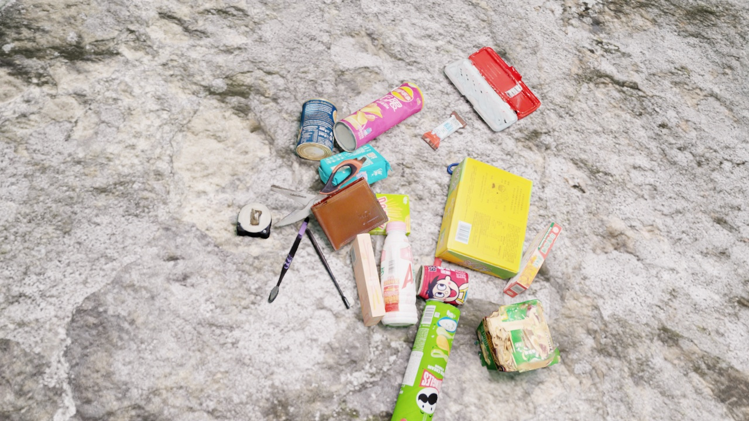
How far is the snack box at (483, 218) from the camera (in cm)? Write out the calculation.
Edge pixels: (496, 167), (473, 270)
True size parallel to the image plane ≈ 21.4 cm
Size in the image = √((496 − 473)² + (270 − 167)²) = 106 px
Focal length ≈ 540 px
Distance from the camera = focal length × true size ÷ size in the image = 540 × 21.4 ÷ 106 = 109.0 cm
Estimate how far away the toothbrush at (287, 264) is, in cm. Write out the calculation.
Edge pixels: (308, 216), (269, 303)
True size parallel to the image plane ≈ 18.4 cm
Size in the image = √((308 − 269)² + (303 − 216)²) = 95 px
Distance from the camera = focal length × true size ÷ size in the image = 540 × 18.4 ÷ 95 = 104.6 cm
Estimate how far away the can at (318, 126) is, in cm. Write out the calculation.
Edge pixels: (320, 98), (312, 160)
True size parallel to the image plane ≈ 13.0 cm
Size in the image = √((320 − 312)² + (160 − 98)²) = 63 px
Distance from the camera = focal length × true size ÷ size in the image = 540 × 13.0 ÷ 63 = 111.4 cm
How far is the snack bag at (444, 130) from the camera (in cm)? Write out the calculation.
Edge pixels: (427, 143), (460, 117)
True size parallel to the image plane ≈ 9.4 cm
Size in the image = √((460 − 427)² + (143 − 117)²) = 42 px
Distance from the camera = focal length × true size ÷ size in the image = 540 × 9.4 ÷ 42 = 120.9 cm
